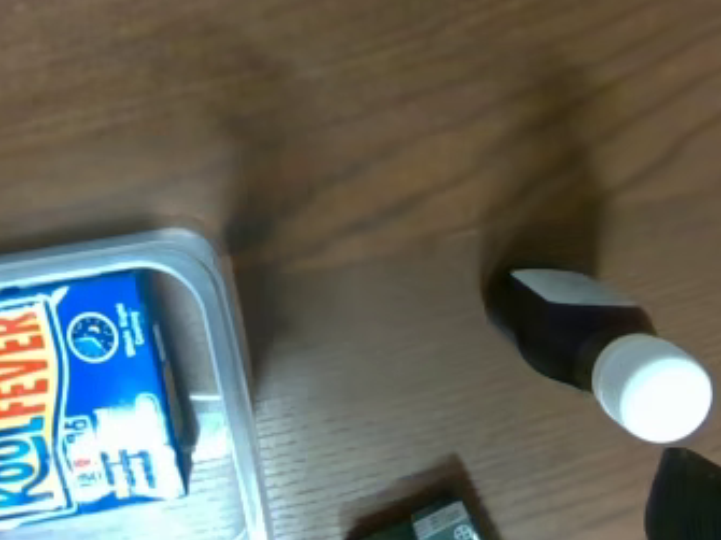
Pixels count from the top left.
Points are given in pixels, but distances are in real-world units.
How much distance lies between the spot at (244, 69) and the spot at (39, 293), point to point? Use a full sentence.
The 3D distance between the spot at (244, 69) and the spot at (39, 293) comes to 12.7 centimeters.

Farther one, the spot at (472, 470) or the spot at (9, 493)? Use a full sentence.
Checking the spot at (472, 470) against the spot at (9, 493), the farther from the camera turns out to be the spot at (472, 470).

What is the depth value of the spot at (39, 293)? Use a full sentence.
The depth of the spot at (39, 293) is 27.8 centimeters.

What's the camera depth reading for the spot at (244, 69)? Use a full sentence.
From where the picture was taken, the spot at (244, 69) is about 29.5 centimeters away.

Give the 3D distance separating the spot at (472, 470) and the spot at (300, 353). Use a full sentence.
Going straight from the spot at (472, 470) to the spot at (300, 353) covers 10.3 centimeters.

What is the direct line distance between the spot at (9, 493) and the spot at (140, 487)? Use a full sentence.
Going straight from the spot at (9, 493) to the spot at (140, 487) covers 5.7 centimeters.

